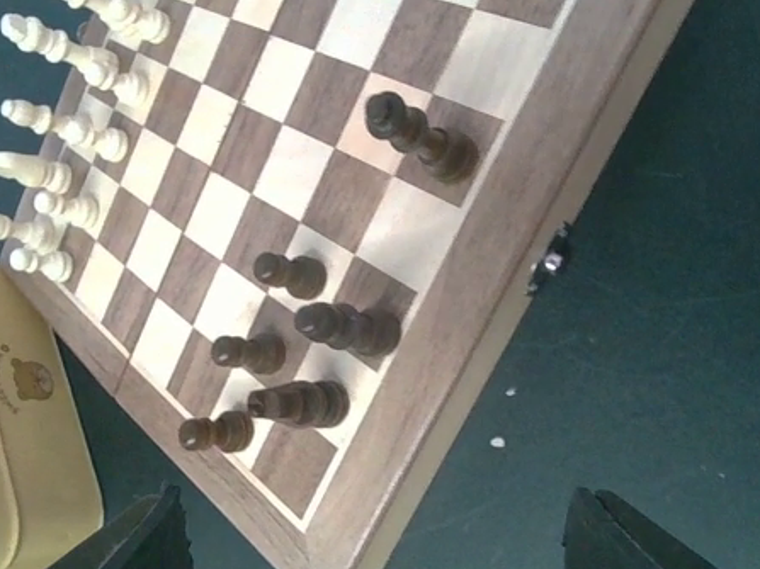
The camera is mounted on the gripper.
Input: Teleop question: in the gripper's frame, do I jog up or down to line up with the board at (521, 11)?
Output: up
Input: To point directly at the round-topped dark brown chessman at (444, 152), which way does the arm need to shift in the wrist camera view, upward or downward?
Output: up
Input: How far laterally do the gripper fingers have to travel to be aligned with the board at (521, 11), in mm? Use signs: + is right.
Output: +47
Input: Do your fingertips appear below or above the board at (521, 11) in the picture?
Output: below
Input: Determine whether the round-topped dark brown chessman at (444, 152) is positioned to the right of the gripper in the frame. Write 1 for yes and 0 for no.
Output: 1
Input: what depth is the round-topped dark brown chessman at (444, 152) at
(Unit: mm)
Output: 203
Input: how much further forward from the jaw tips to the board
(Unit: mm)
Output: 159
